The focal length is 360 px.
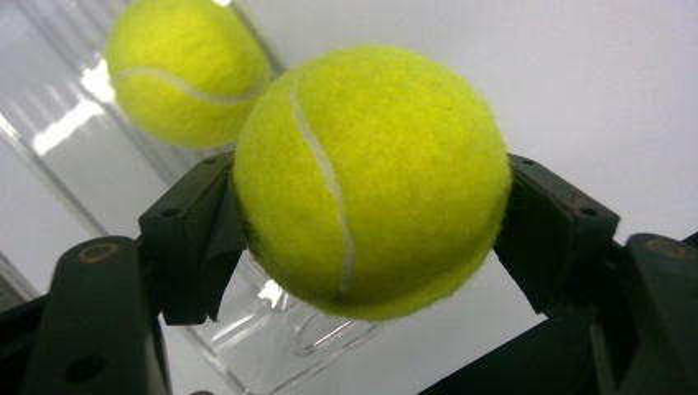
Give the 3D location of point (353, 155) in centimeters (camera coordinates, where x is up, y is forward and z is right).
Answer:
(0.8, 6.8, 0.1)

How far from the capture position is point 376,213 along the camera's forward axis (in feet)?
0.225

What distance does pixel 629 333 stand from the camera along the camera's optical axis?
0.066 meters

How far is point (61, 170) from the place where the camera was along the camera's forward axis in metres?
0.205

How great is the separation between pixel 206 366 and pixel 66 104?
0.593ft

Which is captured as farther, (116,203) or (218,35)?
(116,203)

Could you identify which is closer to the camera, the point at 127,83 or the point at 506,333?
the point at 127,83

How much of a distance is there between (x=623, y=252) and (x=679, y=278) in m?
0.010

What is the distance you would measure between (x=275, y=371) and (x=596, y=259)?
0.222 meters

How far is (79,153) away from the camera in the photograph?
0.668ft

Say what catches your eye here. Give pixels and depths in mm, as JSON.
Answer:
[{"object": "tray", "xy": [272, 329], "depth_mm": 235}]

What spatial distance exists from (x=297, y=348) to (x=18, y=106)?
21.6 cm

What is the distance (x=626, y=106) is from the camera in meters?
0.218

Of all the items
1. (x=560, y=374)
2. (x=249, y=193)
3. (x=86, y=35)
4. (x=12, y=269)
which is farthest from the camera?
(x=560, y=374)

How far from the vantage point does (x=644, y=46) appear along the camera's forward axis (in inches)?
8.28

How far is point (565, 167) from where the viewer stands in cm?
22.4

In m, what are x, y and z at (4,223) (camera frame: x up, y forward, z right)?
(-0.015, 0.209, -0.203)

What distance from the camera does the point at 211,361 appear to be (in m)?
0.237
